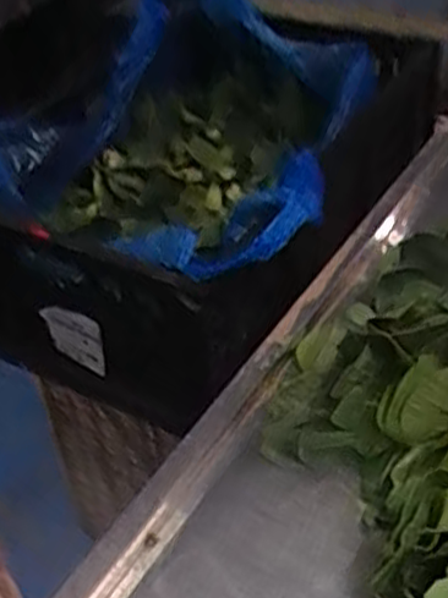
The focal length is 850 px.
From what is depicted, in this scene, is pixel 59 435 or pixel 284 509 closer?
pixel 284 509

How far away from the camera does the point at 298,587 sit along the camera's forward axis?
49.2cm

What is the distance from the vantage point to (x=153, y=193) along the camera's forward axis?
38.92 inches

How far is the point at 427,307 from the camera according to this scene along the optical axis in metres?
0.534

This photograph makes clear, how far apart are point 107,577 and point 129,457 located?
0.728 meters

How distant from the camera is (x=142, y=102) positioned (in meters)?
1.162

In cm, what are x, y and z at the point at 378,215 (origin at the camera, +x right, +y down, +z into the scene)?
(12.8, -6.8, 71.2)

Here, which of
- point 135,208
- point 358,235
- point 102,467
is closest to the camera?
point 358,235

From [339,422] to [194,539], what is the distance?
0.119 metres

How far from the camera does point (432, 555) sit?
1.476ft

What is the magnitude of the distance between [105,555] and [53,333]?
0.452m

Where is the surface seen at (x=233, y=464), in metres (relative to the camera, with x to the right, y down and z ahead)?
(0.006, 0.114, 0.577)

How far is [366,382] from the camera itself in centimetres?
51.8

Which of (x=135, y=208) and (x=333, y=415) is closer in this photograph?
(x=333, y=415)

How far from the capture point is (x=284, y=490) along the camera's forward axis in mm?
556

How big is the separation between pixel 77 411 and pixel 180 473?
70.7 centimetres

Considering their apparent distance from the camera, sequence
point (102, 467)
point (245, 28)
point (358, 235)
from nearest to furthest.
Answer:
point (358, 235) → point (245, 28) → point (102, 467)

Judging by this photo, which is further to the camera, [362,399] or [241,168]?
[241,168]

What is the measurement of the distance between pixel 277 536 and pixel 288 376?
143 millimetres

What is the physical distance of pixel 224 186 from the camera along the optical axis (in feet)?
3.232

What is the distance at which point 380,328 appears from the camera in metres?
0.544

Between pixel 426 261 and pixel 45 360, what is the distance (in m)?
0.508

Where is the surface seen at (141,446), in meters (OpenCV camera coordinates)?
(-0.117, 0.210, 1.186)
